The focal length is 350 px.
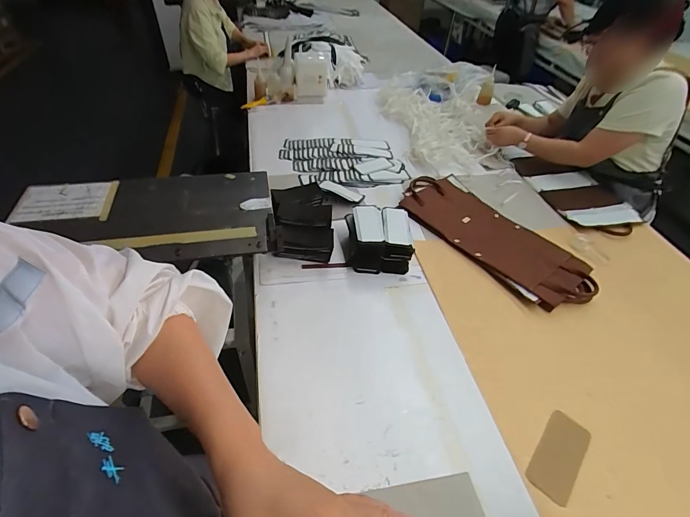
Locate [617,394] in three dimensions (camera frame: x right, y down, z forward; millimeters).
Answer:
(569, 286, 771)

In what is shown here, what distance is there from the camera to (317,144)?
1.319 m

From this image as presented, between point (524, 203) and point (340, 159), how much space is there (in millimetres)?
633

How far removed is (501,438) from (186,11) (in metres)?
2.032

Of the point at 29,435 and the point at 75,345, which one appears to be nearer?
the point at 29,435

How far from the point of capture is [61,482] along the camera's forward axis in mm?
182

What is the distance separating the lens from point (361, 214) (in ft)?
3.193

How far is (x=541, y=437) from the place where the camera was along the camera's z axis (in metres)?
0.694

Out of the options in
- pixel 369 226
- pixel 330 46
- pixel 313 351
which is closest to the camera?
pixel 313 351

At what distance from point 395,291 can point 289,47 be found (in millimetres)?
1343

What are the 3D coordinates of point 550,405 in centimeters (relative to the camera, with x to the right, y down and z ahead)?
(41.6, 29.9, 74.0)

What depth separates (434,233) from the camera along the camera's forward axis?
1062mm

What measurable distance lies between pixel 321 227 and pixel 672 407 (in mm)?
846

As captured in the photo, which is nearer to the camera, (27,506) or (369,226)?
(27,506)

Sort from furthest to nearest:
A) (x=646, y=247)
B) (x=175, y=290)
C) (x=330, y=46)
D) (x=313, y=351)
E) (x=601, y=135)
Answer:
(x=330, y=46) → (x=601, y=135) → (x=646, y=247) → (x=313, y=351) → (x=175, y=290)

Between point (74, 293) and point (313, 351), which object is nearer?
point (74, 293)

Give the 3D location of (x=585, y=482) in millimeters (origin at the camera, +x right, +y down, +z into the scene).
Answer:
(418, 392, 640)

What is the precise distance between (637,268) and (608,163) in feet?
1.451

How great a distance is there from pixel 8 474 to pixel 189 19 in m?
1.921

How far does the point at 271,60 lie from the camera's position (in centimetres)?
171.6

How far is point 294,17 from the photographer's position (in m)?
2.282

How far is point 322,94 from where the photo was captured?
59.15 inches

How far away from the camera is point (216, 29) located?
163.4 centimetres
